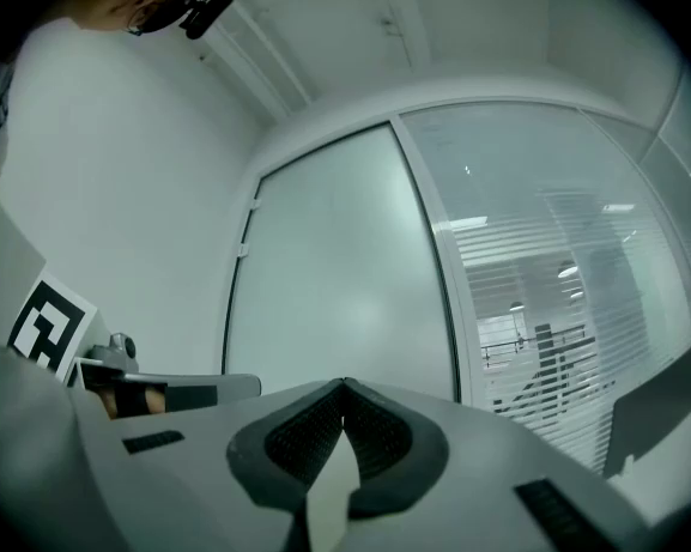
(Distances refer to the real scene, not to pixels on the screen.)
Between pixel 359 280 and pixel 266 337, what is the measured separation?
0.405 meters

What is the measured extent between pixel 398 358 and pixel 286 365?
0.362m

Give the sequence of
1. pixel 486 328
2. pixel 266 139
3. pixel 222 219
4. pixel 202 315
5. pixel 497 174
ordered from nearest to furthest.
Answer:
pixel 486 328 < pixel 497 174 < pixel 202 315 < pixel 222 219 < pixel 266 139

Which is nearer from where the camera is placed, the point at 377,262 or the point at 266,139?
the point at 377,262

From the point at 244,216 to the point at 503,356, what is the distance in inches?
50.25

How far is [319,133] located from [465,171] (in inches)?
36.50

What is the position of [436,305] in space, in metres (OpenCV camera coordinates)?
(0.237, 0.076, 0.436)

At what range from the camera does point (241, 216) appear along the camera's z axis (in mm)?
969

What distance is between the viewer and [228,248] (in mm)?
901

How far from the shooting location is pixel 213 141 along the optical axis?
1.011m

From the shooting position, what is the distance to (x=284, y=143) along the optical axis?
1.151 metres

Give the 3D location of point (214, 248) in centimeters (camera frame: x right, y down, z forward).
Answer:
(-80.6, -18.0, 97.7)

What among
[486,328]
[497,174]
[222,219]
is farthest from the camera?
[222,219]

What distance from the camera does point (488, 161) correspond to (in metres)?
0.499

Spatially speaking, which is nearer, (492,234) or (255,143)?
(492,234)

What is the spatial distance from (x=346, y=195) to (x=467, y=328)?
631 mm

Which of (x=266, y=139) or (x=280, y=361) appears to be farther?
(x=266, y=139)

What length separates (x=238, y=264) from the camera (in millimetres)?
849

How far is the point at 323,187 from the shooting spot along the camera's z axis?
78.6 centimetres

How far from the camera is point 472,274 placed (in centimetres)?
41.1

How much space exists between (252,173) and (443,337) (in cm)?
151.8

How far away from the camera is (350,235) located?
2.060 ft

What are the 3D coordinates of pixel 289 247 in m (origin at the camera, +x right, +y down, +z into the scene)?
(-0.234, -0.121, 0.732)
